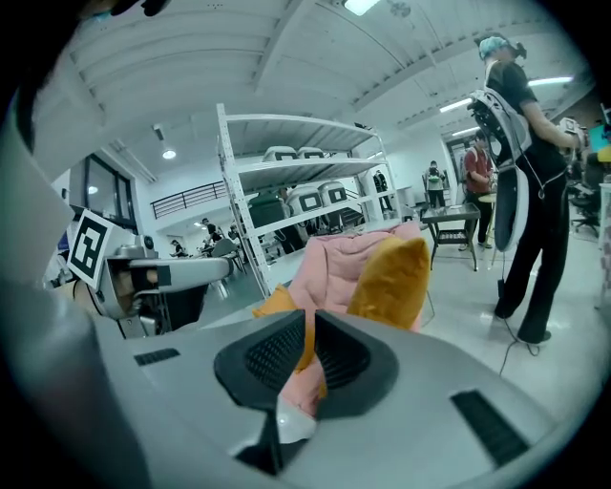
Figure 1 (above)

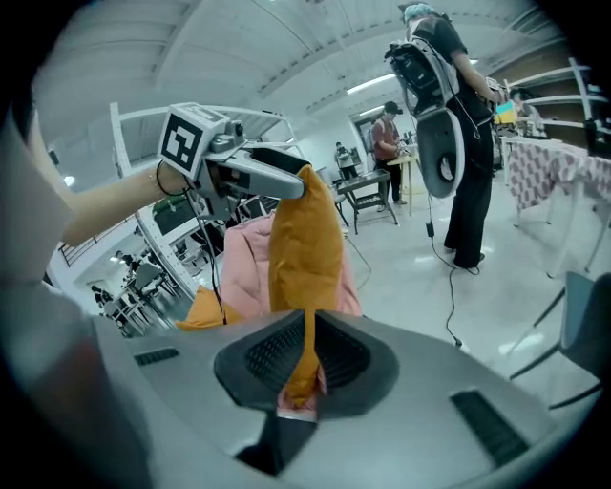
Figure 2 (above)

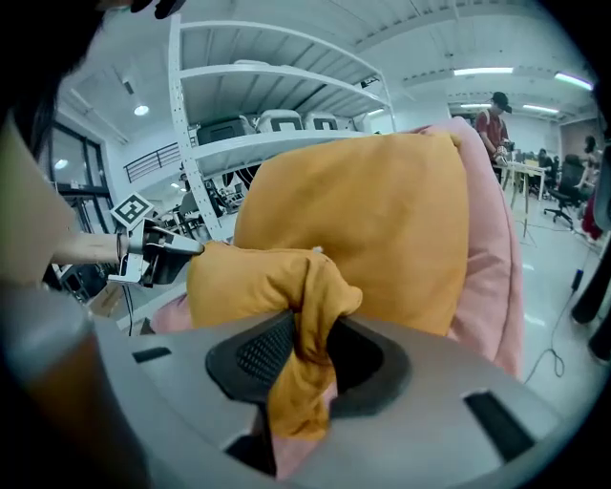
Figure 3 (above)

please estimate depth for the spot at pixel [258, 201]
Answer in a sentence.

It's 0.284 m away.

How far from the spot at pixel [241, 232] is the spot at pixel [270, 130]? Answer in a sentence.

It comes to 0.777 m.

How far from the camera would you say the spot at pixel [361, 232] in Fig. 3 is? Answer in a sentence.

I'd estimate 0.164 m.

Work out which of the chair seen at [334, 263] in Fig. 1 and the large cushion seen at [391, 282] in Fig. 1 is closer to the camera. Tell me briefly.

The large cushion, by the look of it.

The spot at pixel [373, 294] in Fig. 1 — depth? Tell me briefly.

0.232 m, roughly.

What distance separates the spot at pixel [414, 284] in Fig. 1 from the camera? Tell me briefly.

About 0.189 m from the camera.

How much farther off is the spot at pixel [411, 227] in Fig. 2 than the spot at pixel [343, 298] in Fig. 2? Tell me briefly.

Approximately 1.064 m.

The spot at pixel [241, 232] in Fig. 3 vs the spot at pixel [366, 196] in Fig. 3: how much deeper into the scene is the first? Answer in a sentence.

My estimate is 0.142 m.

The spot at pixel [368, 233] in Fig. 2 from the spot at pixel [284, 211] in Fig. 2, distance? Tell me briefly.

approx 1.719 m

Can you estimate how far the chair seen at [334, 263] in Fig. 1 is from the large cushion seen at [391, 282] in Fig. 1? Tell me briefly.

About 0.554 m.

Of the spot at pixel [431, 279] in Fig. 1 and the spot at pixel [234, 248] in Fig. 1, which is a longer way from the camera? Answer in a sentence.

That's the spot at pixel [234, 248] in Fig. 1.

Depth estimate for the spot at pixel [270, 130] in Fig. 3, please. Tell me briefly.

Depth: 0.727 m.

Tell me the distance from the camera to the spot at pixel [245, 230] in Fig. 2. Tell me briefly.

Maybe 0.726 m.

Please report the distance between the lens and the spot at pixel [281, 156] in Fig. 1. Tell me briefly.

Around 1.091 m.

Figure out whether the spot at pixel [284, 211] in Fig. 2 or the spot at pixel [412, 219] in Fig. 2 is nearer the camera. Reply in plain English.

The spot at pixel [284, 211] in Fig. 2, by the look of it.

